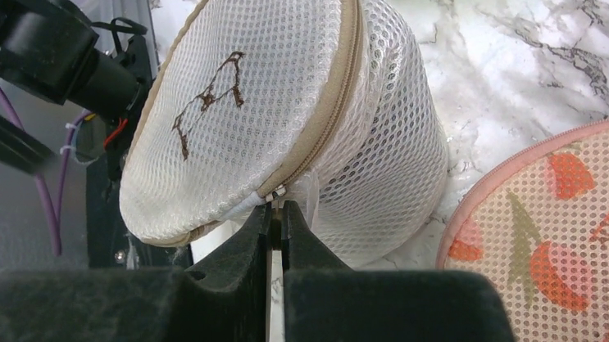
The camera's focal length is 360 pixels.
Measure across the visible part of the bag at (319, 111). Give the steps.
Physical span ≈ 17.1 cm
Edges: (149, 94), (438, 124)
Span in pixels = √((438 - 149)² + (124 - 94)²) = 291 px
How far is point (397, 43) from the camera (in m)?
0.154
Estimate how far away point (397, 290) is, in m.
0.033
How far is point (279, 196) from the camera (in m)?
0.136
